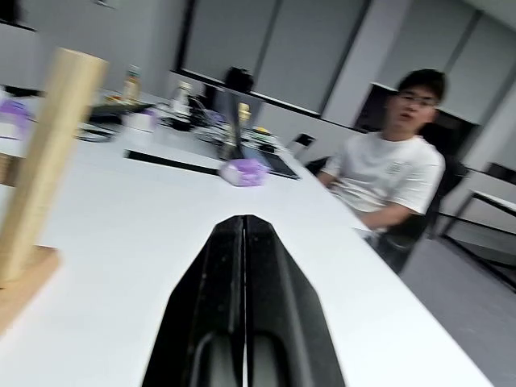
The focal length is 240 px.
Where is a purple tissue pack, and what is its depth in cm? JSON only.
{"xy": [240, 172], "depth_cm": 68.4}
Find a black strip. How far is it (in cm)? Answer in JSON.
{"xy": [133, 155], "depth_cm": 67.6}
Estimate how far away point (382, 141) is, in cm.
107.1
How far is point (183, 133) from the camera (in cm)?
109.2
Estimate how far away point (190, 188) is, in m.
0.592
